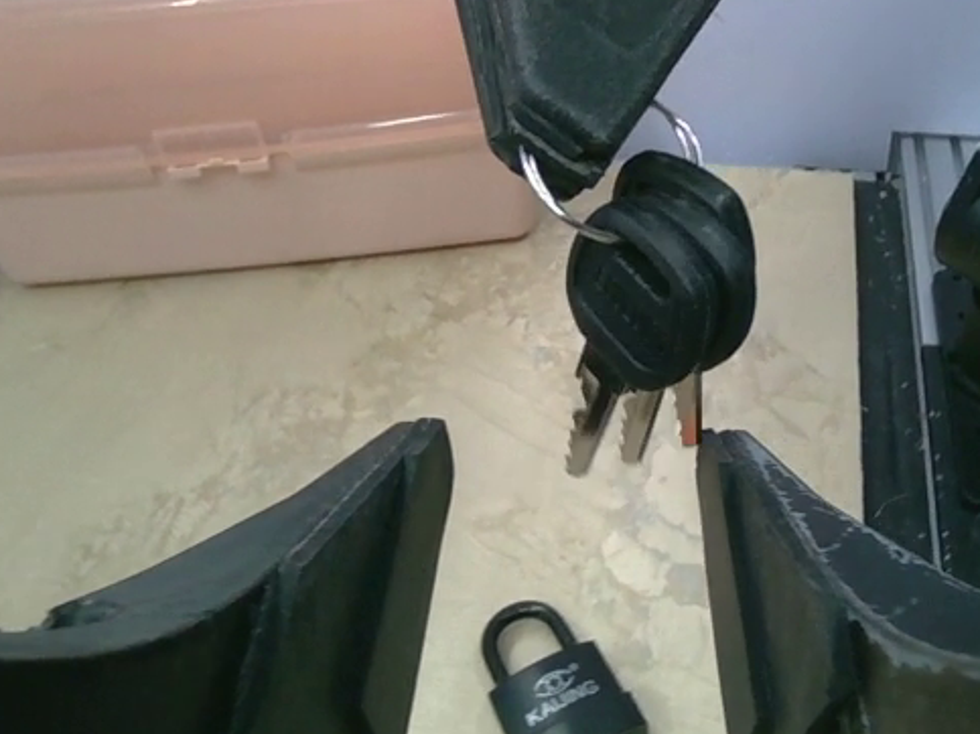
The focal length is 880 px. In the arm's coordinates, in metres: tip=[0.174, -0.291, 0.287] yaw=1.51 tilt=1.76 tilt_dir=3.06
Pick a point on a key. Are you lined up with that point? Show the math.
Key: at (644, 297)
Where the gripper would land, going straight down: (571, 448)
Gap right in the image ~ 0.015 m
Gap up in the image ~ -0.018 m, after correcting for the viewing angle (in raw pixels, the point is above the landing spot)
Image right, in the arm's axes = (cos(yaw), sin(yaw)) = (cos(1.51), sin(1.51)) = (0.061, 0.998)
Image up, in the arm's axes = (-sin(yaw), cos(yaw)) = (-0.998, 0.061)
Move = gap right * image right + gap up * image up = 0.015 * (0.061, 0.998) + (-0.018) * (-0.998, 0.061) = (0.019, 0.014) m
Target = tip + move = (0.174, -0.291) + (0.019, 0.014) = (0.193, -0.277) m
Distance to move = sqrt(0.019**2 + 0.014**2) = 0.024 m
Lined up (within 0.02 m)? 0.024 >= 0.02, so no
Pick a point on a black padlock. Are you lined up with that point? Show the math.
Black padlock: at (565, 708)
Where the gripper would land, going straight down: (571, 448)
Gap right in the image ~ -0.033 m
Gap up in the image ~ 0.083 m, after correcting for the viewing angle (in raw pixels, the point is below the landing spot)
Image right, in the arm's axes = (cos(yaw), sin(yaw)) = (cos(1.51), sin(1.51)) = (0.061, 0.998)
Image up, in the arm's axes = (-sin(yaw), cos(yaw)) = (-0.998, 0.061)
Move = gap right * image right + gap up * image up = -0.033 * (0.061, 0.998) + 0.083 * (-0.998, 0.061) = (-0.085, -0.028) m
Target = tip + move = (0.174, -0.291) + (-0.085, -0.028) = (0.089, -0.319) m
Distance to move = sqrt((-0.085)**2 + (-0.028)**2) = 0.089 m
Lined up (within 0.02 m)? 0.089 >= 0.02, so no
